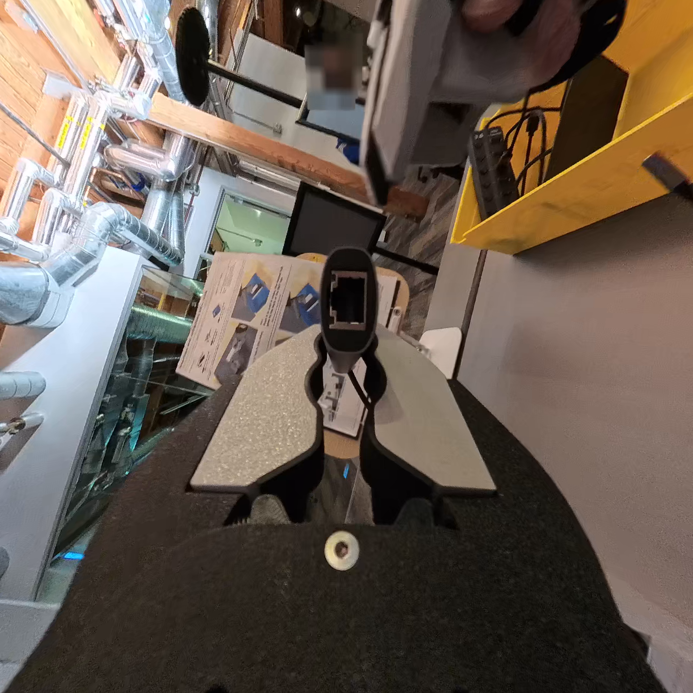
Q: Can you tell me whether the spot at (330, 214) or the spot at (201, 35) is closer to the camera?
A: the spot at (330, 214)
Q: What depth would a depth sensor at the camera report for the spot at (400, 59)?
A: about 10 cm
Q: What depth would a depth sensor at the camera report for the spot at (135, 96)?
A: about 226 cm
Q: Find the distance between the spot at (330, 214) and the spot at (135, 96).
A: about 252 cm
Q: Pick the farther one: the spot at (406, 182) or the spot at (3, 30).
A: the spot at (406, 182)
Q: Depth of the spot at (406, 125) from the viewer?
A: about 11 cm
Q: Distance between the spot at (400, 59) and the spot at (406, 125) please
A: about 2 cm
